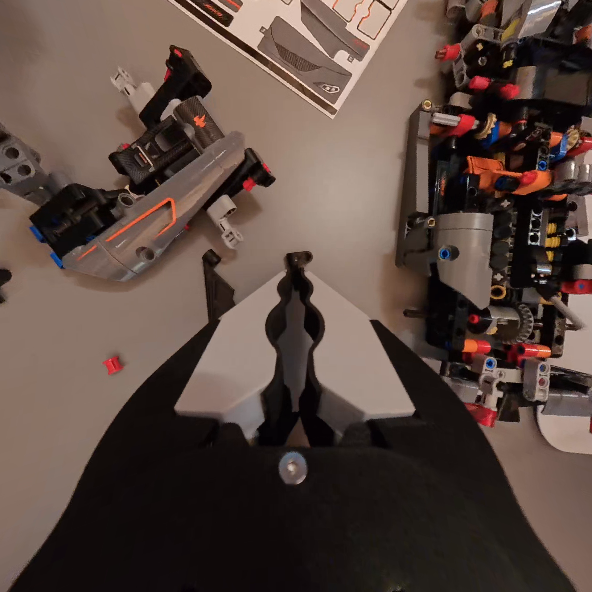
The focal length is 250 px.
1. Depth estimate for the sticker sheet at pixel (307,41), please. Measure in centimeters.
15.4 cm
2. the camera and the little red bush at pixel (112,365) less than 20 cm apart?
Yes
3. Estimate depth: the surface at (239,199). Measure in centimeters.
15.2 cm
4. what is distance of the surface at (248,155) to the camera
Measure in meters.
0.121 m
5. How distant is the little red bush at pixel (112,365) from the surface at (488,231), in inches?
8.2 in
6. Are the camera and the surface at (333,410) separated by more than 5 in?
No
